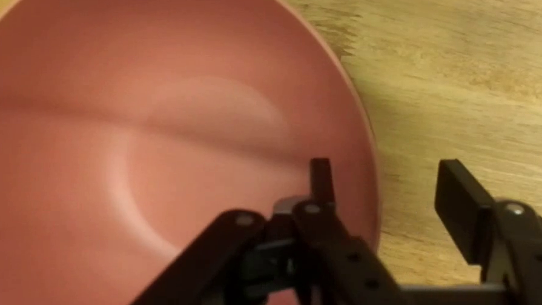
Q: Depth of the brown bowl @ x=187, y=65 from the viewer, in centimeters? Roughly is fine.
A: 22 centimeters
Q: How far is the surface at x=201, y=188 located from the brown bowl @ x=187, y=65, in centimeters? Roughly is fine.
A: 6 centimeters
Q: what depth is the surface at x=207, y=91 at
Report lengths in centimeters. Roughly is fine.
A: 23 centimeters
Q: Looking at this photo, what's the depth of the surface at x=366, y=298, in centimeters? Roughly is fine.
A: 8 centimeters
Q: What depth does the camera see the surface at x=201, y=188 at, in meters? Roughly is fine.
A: 0.24 meters
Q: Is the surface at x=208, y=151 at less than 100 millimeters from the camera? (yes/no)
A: No
